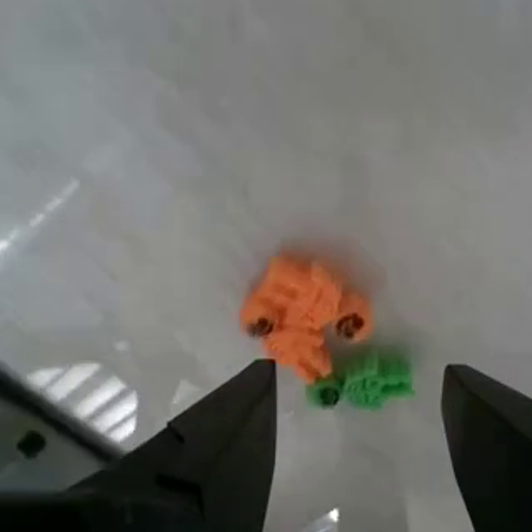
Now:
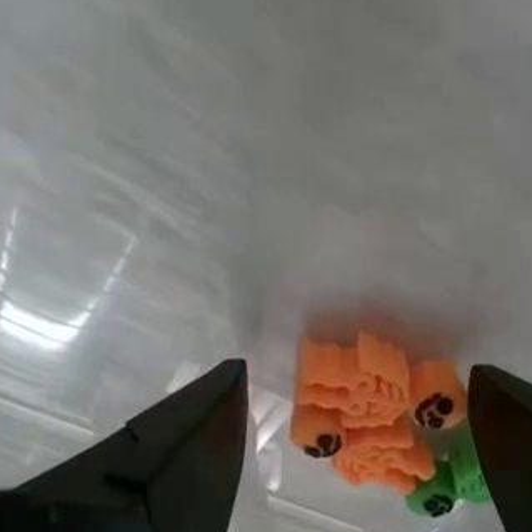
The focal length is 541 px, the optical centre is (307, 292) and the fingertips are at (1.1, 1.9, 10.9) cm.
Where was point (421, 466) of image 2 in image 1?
[323, 362]
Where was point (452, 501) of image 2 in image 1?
[339, 395]
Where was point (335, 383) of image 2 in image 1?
[290, 288]
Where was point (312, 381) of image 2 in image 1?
[275, 282]
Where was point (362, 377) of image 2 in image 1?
[309, 290]
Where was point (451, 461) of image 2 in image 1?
[346, 366]
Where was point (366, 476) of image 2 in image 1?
[283, 359]
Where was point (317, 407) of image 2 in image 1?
[270, 301]
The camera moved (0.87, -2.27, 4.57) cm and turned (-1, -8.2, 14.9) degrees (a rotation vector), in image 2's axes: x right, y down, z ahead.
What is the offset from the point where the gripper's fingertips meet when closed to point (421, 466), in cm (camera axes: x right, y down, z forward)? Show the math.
Match in image 1: (323, 362)
Lens distortion: small
With the camera's turn undone = (323, 362) rotated by (1, 8.2, -14.9) degrees = (417, 337)
Disparity in y = 337 - 466 = -129 px
Pixels from centre = 337 - 292 = 45 px
Depth = (focal length * move down - pixels from centre * move ahead) / disparity = (541 * (-2.27) - 45 * 4.57) / (-129) = (-1228.07 - 205.65) / (-129) = -1433.72 / (-129) = 11.1 cm
Right of the camera = (x - centre x) * depth / focal length = (421 - 307) * 11.1 / 541 = 2.3 cm
Down from the camera = (y - centre y) * depth / focal length = (466 - 292) * 11.1 / 541 = 3.6 cm
From the fingertips = (right, down, depth) - fingertips = (2.3, 3.6, 11.1) - (1.1, 1.9, 10.9) = (1.2, 1.7, 0.2) cm
Would closing now pinch that exact spot? maybe
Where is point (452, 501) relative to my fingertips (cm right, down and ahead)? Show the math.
Match in image 1: (339, 395)
Lens distortion: small
With the camera's turn undone = (339, 395) rotated by (1, 8.2, -14.9) degrees = (442, 365)
Disparity in y = 365 - 501 = -136 px
Pixels from centre = 365 - 292 = 73 px
Depth = (focal length * move down - pixels from centre * move ahead) / disparity = (541 * (-2.27) - 73 * 4.57) / (-136) = (-1228.07 - 333.61) / (-136) = -1561.68 / (-136) = 11.5 cm
Right of the camera = (x - centre x) * depth / focal length = (452 - 307) * 11.5 / 541 = 3.1 cm
Down from the camera = (y - centre y) * depth / focal length = (501 - 292) * 11.5 / 541 = 4.4 cm
From the fingertips = (right, down, depth) - fingertips = (3.1, 4.4, 11.5) - (1.1, 1.9, 10.9) = (2.0, 2.5, 0.6) cm
Would closing now pinch that exact spot? no
